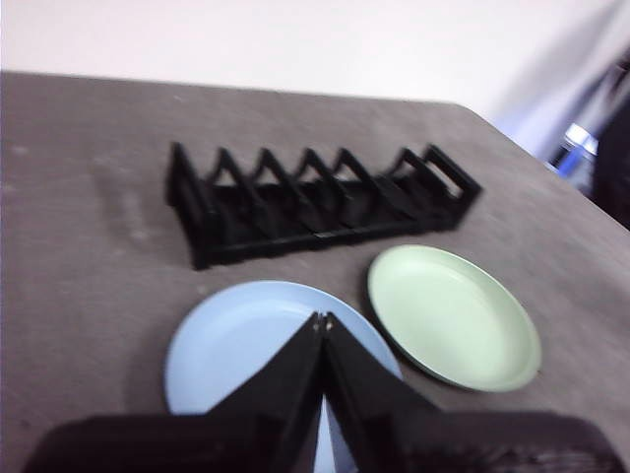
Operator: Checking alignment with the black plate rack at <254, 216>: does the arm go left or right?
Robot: Left.
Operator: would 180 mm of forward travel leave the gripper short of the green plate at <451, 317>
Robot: Yep.
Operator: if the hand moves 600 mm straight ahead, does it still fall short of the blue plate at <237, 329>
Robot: Nope.
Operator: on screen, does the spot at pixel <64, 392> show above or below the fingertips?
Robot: Below.
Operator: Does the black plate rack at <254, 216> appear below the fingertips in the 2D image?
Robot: Nope.
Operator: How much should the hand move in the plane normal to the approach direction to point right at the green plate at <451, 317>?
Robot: Right 147 mm / down 197 mm.
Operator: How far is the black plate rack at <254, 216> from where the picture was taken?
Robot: About 448 mm.
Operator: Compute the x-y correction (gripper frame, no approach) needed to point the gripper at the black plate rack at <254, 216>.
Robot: Left 69 mm / down 66 mm.
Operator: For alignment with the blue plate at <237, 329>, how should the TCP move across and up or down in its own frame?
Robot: Left 78 mm / down 150 mm.
